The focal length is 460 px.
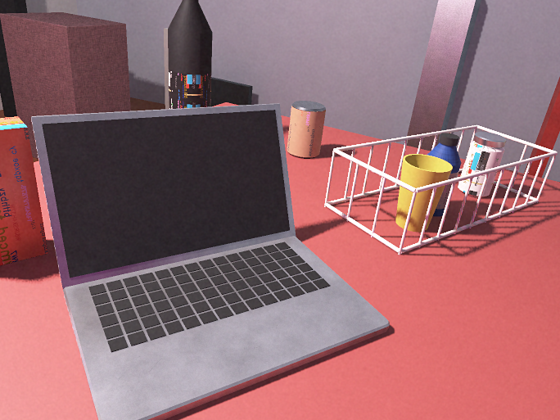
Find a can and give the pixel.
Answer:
(305, 129)

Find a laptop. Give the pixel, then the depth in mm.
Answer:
(186, 258), 589 mm

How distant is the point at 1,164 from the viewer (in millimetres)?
514

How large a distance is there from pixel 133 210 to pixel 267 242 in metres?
0.190

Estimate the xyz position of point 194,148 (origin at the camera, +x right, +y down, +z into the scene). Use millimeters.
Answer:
(-110, -79, 589)

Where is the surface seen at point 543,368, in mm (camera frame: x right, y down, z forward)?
(285, 172, 491)

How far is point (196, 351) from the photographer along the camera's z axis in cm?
45.0

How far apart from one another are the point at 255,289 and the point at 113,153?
9.18 inches

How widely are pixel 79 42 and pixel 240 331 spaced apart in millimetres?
2543

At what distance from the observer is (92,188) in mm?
529

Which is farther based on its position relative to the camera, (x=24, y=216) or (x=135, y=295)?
(x=24, y=216)

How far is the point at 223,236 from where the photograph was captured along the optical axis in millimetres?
613

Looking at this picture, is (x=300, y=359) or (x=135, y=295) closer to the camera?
(x=300, y=359)

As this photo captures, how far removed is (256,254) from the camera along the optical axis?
24.21 inches

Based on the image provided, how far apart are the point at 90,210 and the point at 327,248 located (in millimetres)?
327

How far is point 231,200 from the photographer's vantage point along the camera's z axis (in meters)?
0.617

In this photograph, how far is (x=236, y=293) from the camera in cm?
53.6

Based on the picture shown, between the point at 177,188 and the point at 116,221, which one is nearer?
the point at 116,221

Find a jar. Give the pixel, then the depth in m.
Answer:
(480, 160), 0.856 m

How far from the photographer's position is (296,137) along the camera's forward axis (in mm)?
974
